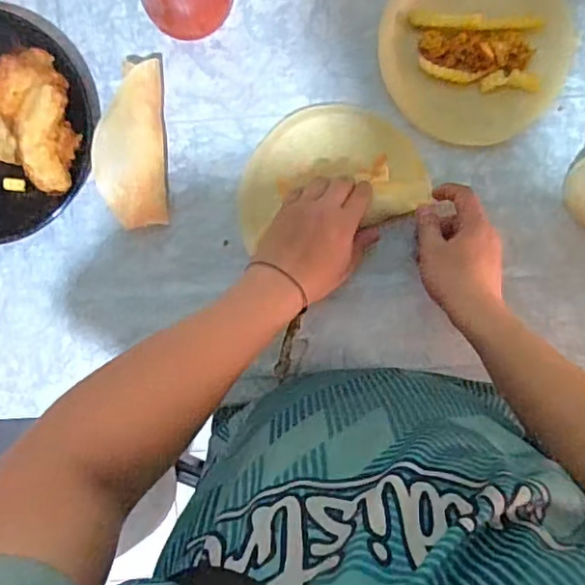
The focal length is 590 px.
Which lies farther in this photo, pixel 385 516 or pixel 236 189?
pixel 236 189

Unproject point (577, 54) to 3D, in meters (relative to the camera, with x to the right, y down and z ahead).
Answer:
(0.280, -0.232, 0.574)

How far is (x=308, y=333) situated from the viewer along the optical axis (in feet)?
1.932

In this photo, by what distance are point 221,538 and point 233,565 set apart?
0.082ft

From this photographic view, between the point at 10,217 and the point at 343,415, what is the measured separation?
1.359 ft

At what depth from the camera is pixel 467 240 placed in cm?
50.6

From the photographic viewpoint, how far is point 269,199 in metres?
0.591

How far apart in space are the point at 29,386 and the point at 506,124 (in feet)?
1.806

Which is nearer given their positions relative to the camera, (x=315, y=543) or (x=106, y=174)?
(x=315, y=543)

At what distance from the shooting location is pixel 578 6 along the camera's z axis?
1.869 feet

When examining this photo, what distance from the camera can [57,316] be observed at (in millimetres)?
608

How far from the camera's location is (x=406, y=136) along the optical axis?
581 mm

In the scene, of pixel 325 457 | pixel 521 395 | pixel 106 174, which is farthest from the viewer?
pixel 106 174

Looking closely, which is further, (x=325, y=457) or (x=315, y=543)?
(x=325, y=457)

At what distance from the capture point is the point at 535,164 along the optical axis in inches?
22.74

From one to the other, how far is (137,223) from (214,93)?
0.153 metres

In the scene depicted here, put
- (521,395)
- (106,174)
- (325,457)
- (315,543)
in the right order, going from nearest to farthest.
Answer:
(315,543) → (325,457) → (521,395) → (106,174)

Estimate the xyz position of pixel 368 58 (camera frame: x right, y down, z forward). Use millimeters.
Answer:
(75, -228, 582)

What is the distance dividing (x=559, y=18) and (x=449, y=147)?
0.493ft

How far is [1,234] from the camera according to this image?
605mm

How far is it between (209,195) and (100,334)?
7.13 inches

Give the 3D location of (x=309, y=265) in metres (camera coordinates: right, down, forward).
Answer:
(0.015, -0.022, 0.495)

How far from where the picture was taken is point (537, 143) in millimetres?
577
